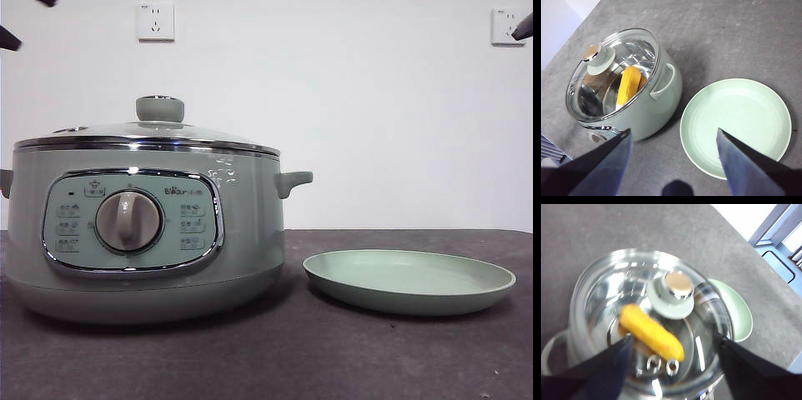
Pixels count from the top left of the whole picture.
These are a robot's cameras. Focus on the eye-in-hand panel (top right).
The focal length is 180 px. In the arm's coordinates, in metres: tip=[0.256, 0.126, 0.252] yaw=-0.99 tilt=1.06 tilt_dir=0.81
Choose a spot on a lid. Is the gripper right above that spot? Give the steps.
Lid: pixel (602, 81)
Spot straight below the gripper: (725, 193)
Error right in the picture ~ -0.261 m
Error up in the picture ~ 0.261 m
Picture right, in the arm's axes = (cos(yaw), sin(yaw)) = (cos(-0.99), sin(-0.99)) = (0.549, -0.836)
Picture up, in the arm's axes = (-sin(yaw), cos(yaw)) = (0.836, 0.549)
Move = error right * picture right + error up * picture up = -0.261 * (0.549, -0.836) + 0.261 * (0.836, 0.549) = (0.075, 0.361) m
Goal = tip + move = (0.256, 0.126) + (0.075, 0.361) = (0.331, 0.487) m
Distance to move = sqrt(0.075**2 + 0.361**2) = 0.369 m
Lined up (within 0.02 m)? 0.369 >= 0.02, so no
